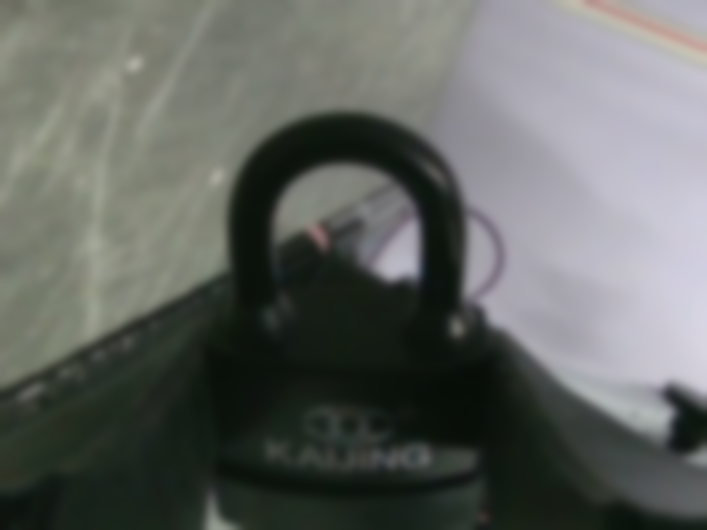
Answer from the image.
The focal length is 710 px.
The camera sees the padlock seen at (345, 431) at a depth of 13 cm.
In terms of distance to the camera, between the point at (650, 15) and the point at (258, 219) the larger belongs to the point at (650, 15).
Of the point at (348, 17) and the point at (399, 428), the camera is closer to the point at (399, 428).
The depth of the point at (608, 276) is 78 cm.
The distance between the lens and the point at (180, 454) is 11 cm.
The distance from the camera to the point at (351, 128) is 11 cm.
